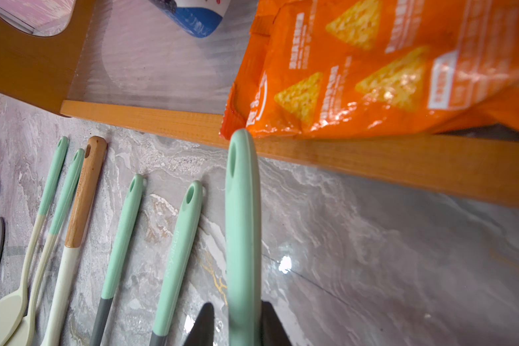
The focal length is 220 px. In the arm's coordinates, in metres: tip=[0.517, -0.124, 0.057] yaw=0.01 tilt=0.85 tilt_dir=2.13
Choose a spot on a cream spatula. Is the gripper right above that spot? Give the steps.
Cream spatula: pixel (242, 234)
Spot straight below the gripper: (275, 295)
Offset right in the image ≈ 0.015 m (as if seen from straight overhead; perspective puts the point's pixel left of the landing spot)
Offset up in the image ≈ 0.031 m
Image right, in the arm's axes = (cos(yaw), sin(yaw)) = (cos(0.01), sin(0.01)) = (1.000, 0.010)
Image up, in the arm's axes = (-sin(yaw), cos(yaw)) = (-0.010, 1.000)
Move = offset right * image right + offset up * image up = 0.015 * (1.000, 0.010) + 0.031 * (-0.010, 1.000) = (0.015, 0.031) m
New position = tip + move = (0.517, -0.124) + (0.015, 0.031) = (0.532, -0.093) m
Distance to move = sqrt(0.015^2 + 0.031^2) = 0.034 m
Lined up (within 0.02 m)? 0.034 >= 0.02, so no
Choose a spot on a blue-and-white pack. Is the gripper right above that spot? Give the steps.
Blue-and-white pack: pixel (191, 14)
Spot straight below the gripper: (275, 295)
Offset right in the image ≈ -0.038 m
Offset up in the image ≈ 0.174 m
Image right, in the arm's axes = (cos(yaw), sin(yaw)) = (cos(0.01), sin(0.01)) = (1.000, 0.010)
Image up, in the arm's axes = (-sin(yaw), cos(yaw)) = (-0.010, 1.000)
Move = offset right * image right + offset up * image up = -0.038 * (1.000, 0.010) + 0.174 * (-0.010, 1.000) = (-0.040, 0.174) m
New position = tip + move = (0.517, -0.124) + (-0.040, 0.174) = (0.477, 0.050) m
Distance to move = sqrt((-0.040)^2 + 0.174^2) = 0.179 m
Lined up (within 0.02 m)? 0.179 >= 0.02, so no
